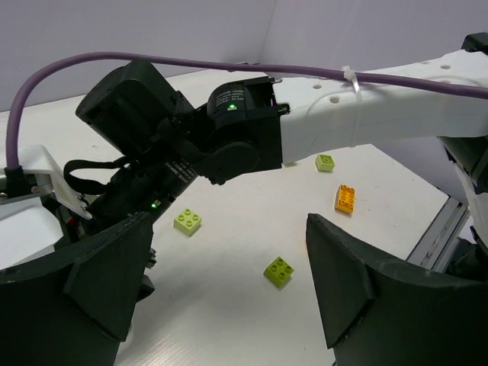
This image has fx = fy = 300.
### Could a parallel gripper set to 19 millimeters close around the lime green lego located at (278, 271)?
no

